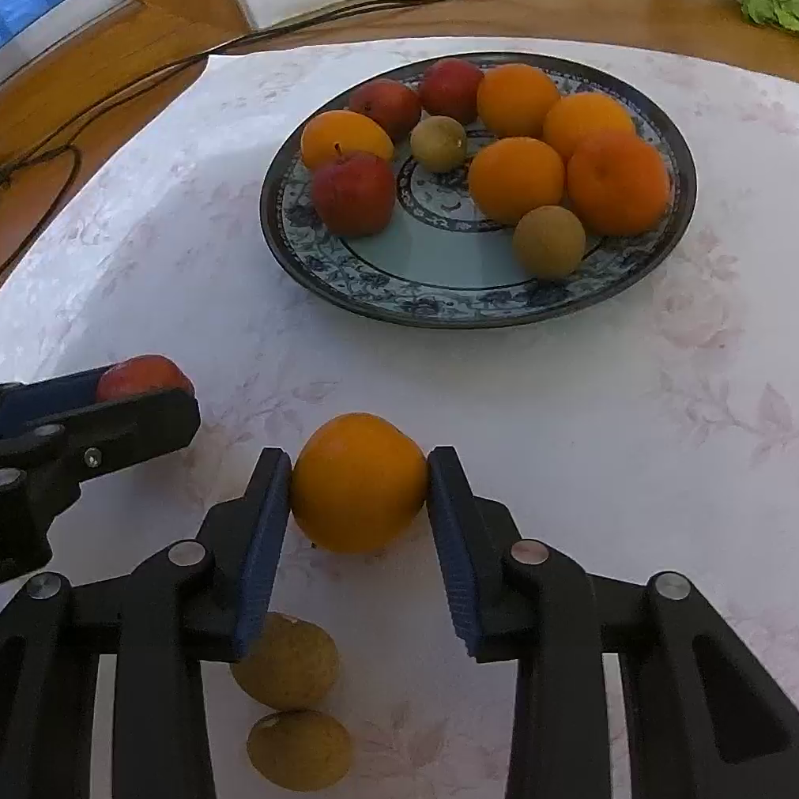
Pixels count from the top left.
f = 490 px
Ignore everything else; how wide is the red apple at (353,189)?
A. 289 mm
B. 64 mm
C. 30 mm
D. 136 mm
C. 30 mm
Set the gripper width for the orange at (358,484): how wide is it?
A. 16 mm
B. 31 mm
B. 31 mm
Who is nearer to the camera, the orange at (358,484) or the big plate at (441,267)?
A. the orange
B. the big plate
A. the orange
